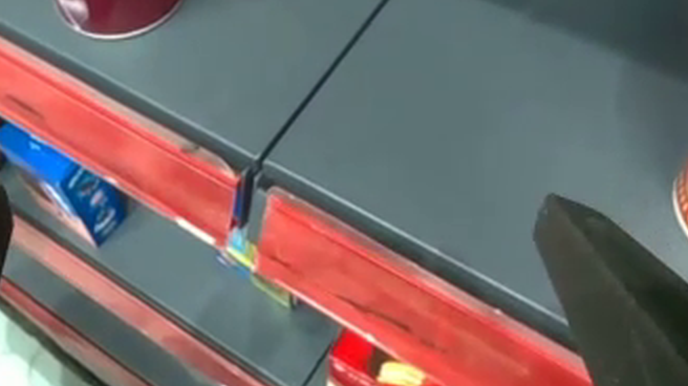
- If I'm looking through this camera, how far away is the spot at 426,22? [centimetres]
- The depth of the spot at 426,22 is 32.7 centimetres.
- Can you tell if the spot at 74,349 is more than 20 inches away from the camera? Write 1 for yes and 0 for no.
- 1
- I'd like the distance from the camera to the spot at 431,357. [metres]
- Relative to the camera, the spot at 431,357 sits at a depth of 0.277 metres.
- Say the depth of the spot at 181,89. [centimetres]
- The distance from the camera to the spot at 181,89 is 30.6 centimetres.
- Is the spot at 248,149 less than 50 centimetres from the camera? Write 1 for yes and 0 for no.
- 1
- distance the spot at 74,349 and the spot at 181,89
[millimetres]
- The Euclidean distance from the spot at 74,349 to the spot at 181,89 measures 836 millimetres.
